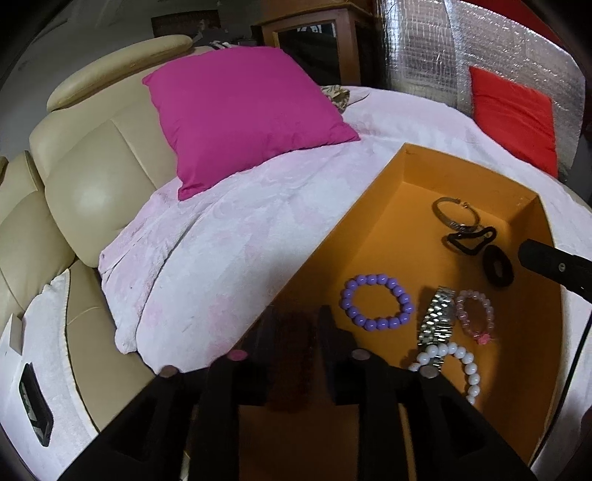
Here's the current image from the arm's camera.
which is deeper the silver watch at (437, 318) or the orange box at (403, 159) the orange box
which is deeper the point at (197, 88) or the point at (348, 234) the point at (197, 88)
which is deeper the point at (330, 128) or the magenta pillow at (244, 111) the point at (330, 128)
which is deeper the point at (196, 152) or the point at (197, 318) the point at (196, 152)
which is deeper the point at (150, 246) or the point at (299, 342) the point at (150, 246)
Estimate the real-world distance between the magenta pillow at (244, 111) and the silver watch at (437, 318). 41.8 centimetres
